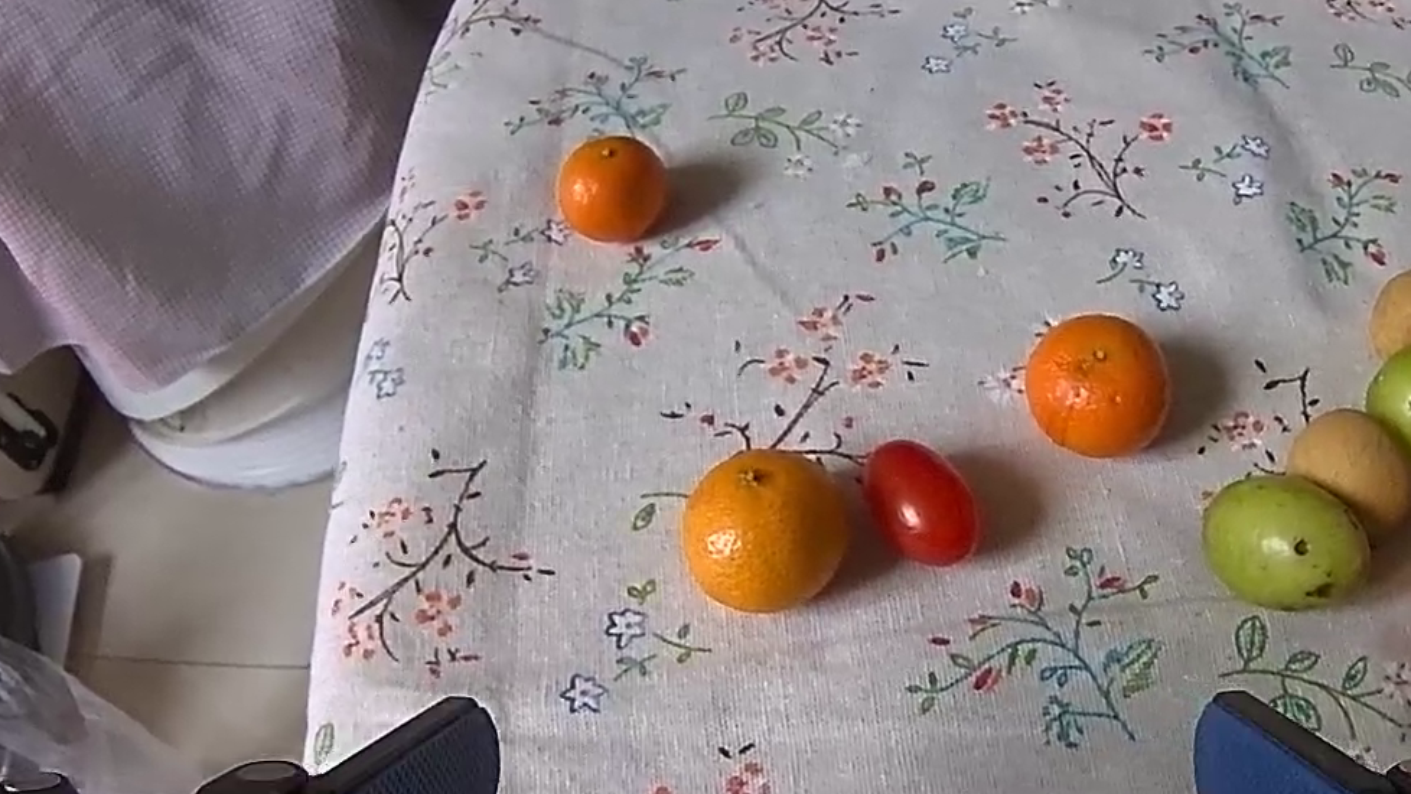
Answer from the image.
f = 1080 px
Operator: Verify: width of the tomato at (922, 507) > 1.2 in?
Robot: No.
Operator: How long is it, the tomato at (922, 507)?
Robot: 1.1 in.
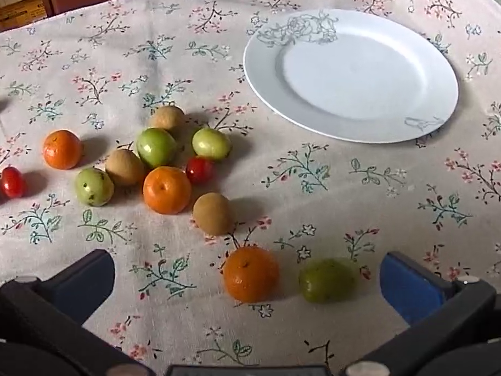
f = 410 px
Operator: Verify: width of the orange at (165, 186) > 0.6 in?
Robot: Yes.
